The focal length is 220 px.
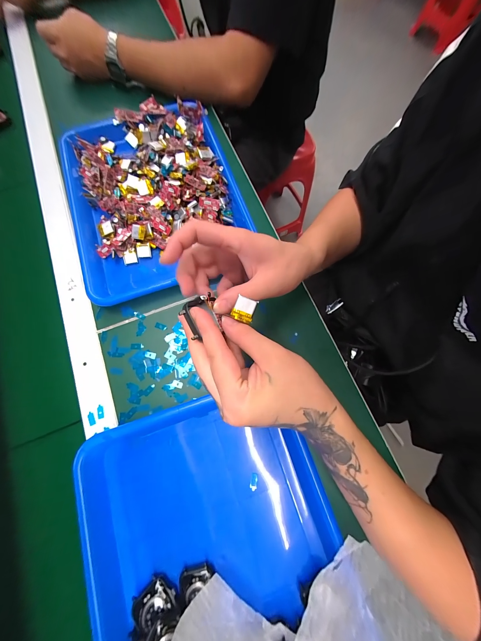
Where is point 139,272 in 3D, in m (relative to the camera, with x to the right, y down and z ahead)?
(-0.150, -0.071, 0.330)

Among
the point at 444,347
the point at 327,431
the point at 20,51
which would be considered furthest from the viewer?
the point at 20,51

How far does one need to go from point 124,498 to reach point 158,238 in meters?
0.335

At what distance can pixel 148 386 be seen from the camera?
29.3 centimetres

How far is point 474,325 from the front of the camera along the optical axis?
0.213 m

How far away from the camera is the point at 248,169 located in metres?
0.653

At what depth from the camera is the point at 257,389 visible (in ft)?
0.529

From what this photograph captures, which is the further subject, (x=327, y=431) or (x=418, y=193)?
(x=418, y=193)

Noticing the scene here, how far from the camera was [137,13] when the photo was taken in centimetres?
56.3

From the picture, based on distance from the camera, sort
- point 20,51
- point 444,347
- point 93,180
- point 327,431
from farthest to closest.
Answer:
point 20,51
point 93,180
point 444,347
point 327,431

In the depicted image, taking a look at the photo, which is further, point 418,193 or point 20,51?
point 20,51

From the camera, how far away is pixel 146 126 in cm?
37.7

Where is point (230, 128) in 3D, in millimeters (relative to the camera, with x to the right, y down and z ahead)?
(-28, -522, 606)

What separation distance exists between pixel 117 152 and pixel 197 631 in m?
0.640

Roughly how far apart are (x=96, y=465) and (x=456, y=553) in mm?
343

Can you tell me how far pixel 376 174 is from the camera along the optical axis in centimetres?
27.3

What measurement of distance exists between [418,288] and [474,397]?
0.126 meters

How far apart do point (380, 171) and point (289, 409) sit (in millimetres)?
296

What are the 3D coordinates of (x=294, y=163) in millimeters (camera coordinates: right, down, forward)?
(186, -538, 762)

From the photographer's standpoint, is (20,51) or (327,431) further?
(20,51)

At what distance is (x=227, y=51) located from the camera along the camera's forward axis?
35.0 centimetres

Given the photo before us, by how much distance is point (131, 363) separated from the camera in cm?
30.0

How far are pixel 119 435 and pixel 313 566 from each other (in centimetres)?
26.5
